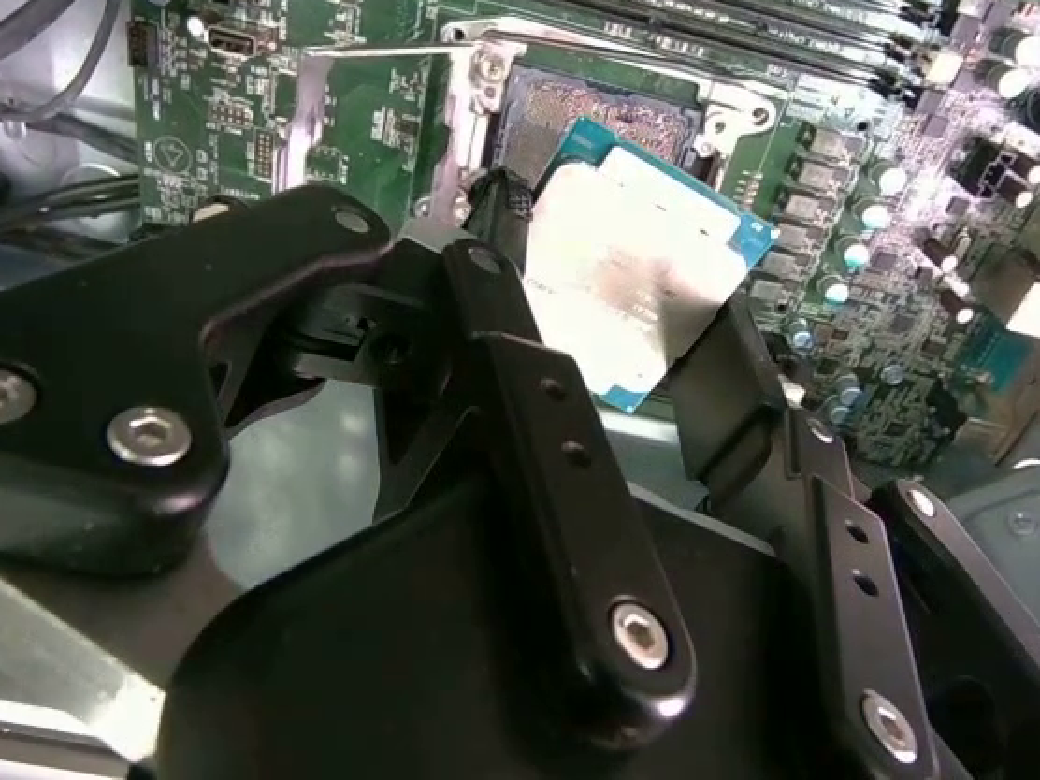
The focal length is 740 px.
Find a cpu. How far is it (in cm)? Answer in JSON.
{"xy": [640, 257], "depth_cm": 14.6}
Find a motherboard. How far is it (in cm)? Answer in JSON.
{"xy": [242, 126], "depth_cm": 23.5}
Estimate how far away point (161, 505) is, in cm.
6.0
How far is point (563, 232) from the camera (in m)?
0.144
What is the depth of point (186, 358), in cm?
7.3
